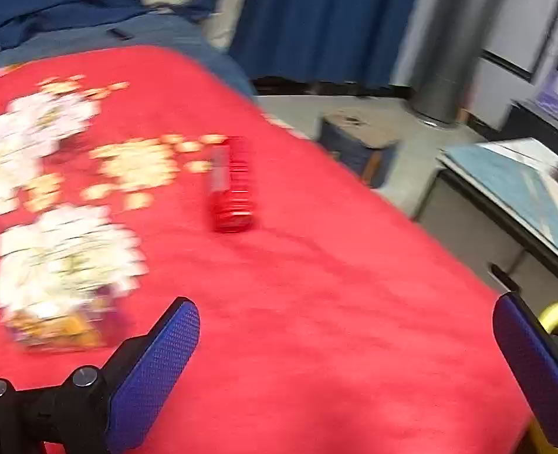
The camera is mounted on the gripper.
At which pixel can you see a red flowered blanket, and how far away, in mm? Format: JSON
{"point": [318, 299], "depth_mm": 233}
